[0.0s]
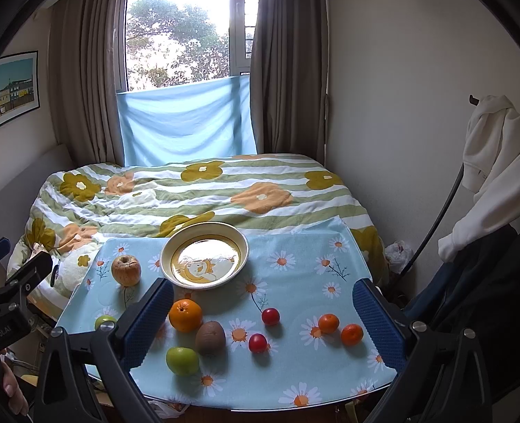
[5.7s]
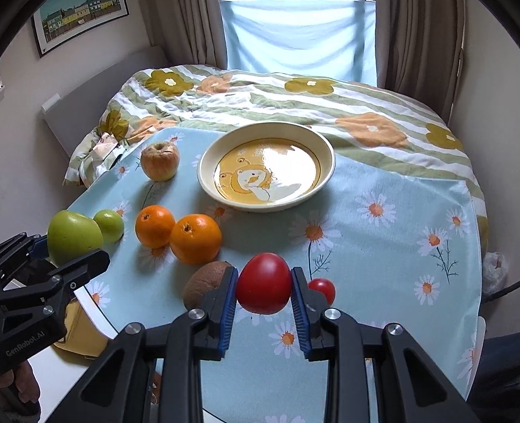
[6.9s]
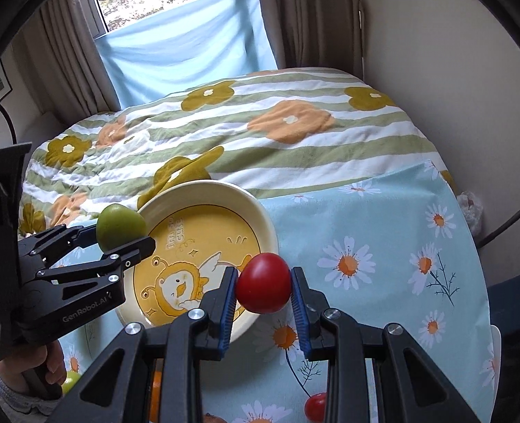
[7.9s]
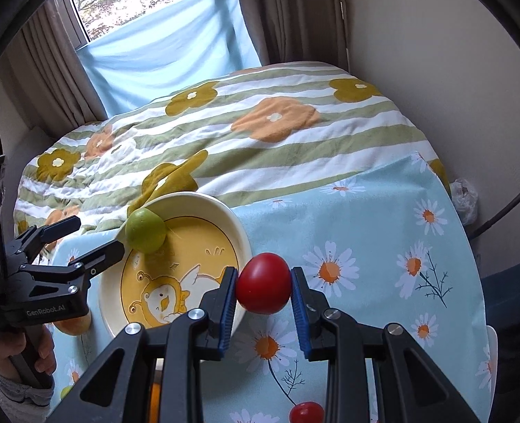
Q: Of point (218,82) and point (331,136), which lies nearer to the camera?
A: Point (331,136)
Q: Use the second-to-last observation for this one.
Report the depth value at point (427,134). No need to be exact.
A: About 65 cm
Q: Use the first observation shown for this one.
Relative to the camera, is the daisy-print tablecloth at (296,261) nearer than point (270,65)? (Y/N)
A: Y
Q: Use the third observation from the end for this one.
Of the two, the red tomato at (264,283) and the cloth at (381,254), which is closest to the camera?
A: The red tomato
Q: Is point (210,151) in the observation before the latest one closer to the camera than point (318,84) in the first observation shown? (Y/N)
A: Y
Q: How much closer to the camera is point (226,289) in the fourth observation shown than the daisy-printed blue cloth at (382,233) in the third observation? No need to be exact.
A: 12 cm
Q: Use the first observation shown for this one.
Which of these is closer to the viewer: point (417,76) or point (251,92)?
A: Point (417,76)
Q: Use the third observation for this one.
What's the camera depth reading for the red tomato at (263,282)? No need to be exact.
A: About 10 cm
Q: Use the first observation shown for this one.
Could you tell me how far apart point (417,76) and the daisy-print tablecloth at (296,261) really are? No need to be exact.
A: About 88 cm
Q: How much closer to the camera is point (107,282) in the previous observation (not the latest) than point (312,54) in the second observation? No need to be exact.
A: 106 cm
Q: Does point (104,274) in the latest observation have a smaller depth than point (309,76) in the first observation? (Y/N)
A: Y
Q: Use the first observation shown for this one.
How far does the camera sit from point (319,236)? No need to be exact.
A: About 52 cm
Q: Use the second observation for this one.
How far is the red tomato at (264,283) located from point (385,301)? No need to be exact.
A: About 17 cm
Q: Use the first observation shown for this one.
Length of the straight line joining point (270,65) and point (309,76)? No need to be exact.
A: About 29 cm
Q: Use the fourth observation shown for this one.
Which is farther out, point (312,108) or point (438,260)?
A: Point (312,108)
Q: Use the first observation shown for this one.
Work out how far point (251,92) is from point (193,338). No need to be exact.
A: About 148 cm
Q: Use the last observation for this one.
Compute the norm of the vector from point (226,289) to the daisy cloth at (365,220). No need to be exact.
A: About 19 cm
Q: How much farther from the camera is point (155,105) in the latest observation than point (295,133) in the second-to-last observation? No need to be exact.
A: 28 cm
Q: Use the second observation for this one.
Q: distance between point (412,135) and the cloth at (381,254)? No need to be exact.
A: About 72 cm
